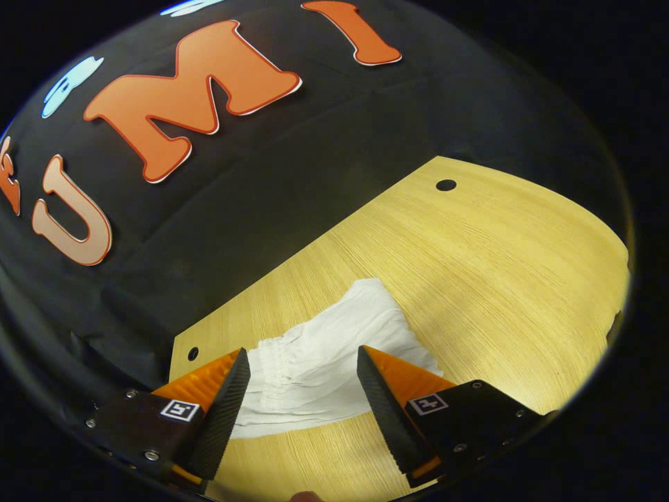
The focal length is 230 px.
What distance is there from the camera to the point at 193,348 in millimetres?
490

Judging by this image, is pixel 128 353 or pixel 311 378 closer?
pixel 311 378

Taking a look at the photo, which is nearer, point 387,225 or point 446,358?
point 446,358

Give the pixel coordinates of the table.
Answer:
(497,251)

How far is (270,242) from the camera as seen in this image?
0.502 metres

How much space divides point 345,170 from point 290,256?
274 millimetres

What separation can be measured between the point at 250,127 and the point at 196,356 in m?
0.642

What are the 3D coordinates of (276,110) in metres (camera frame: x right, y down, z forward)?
(-0.091, -0.290, 0.319)

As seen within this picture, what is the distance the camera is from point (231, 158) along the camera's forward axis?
1.128 ft

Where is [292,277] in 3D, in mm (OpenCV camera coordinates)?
(-98, 70, 515)

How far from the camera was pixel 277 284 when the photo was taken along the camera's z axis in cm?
52.3

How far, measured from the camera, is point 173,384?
2.78 inches

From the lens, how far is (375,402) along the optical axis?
9.2 centimetres

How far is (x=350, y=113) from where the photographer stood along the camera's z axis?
379 millimetres

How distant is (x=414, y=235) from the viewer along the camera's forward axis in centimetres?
42.8

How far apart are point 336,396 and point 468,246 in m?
0.335

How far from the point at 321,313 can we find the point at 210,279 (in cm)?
32.4
